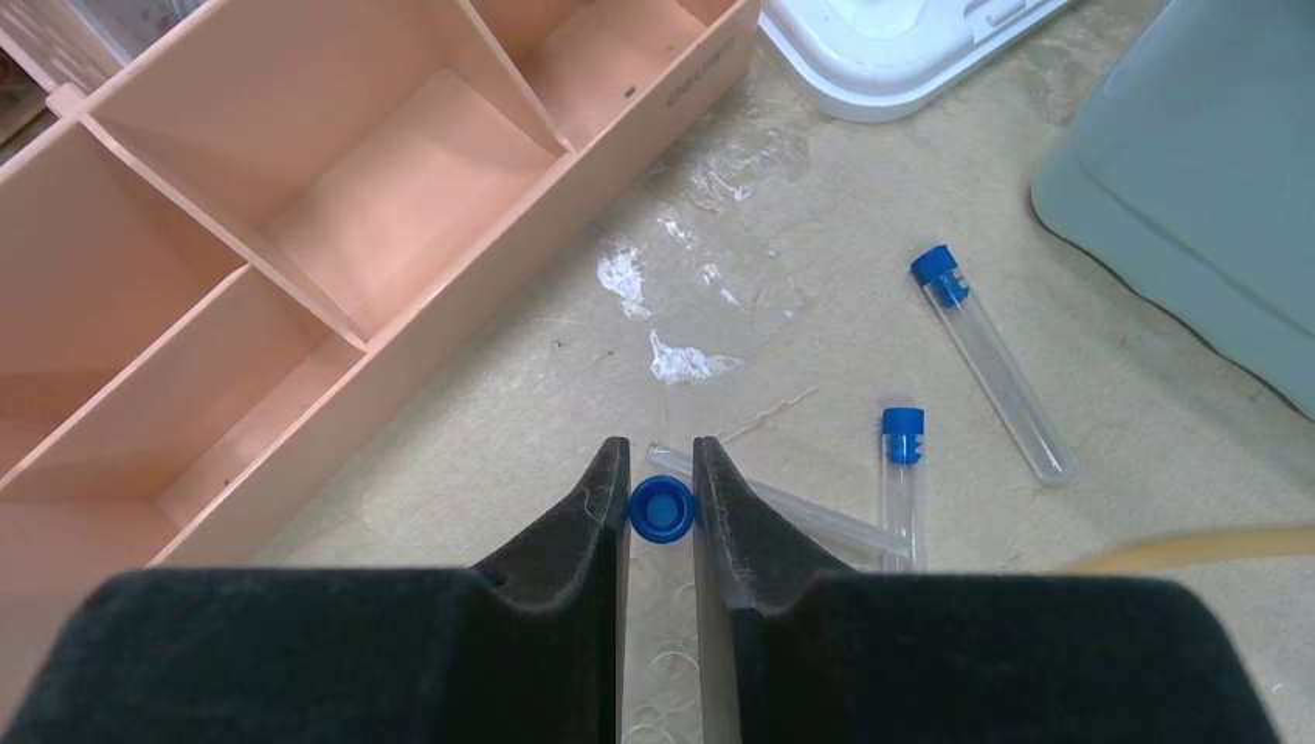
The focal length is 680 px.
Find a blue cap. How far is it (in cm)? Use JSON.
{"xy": [659, 504], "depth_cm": 13.1}
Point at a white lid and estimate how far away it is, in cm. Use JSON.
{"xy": [873, 53], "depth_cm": 22.8}
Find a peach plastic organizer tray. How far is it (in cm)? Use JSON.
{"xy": [303, 194], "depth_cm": 20.0}
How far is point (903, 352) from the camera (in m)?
0.223
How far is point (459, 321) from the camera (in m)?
0.203
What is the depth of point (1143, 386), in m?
0.222
